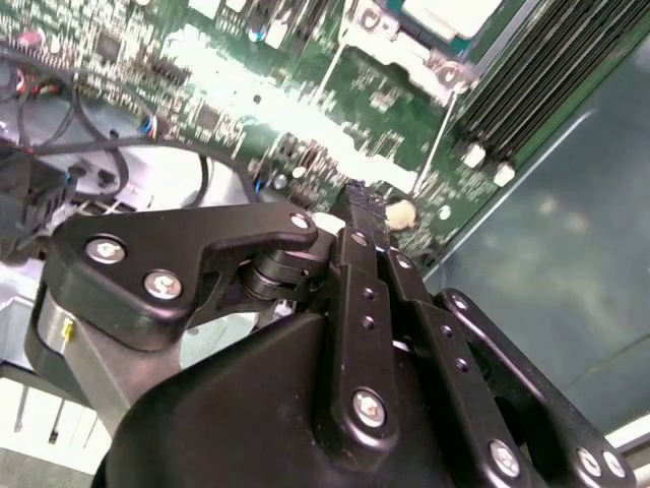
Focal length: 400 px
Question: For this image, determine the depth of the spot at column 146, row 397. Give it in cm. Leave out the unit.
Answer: 5.8

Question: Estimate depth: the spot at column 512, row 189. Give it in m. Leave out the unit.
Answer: 0.227

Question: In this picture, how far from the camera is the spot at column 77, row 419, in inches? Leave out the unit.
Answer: 18.1

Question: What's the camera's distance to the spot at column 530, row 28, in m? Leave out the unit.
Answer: 0.187

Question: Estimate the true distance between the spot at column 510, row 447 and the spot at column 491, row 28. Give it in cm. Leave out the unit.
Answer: 18.5

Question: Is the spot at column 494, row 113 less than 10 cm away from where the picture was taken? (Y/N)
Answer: N

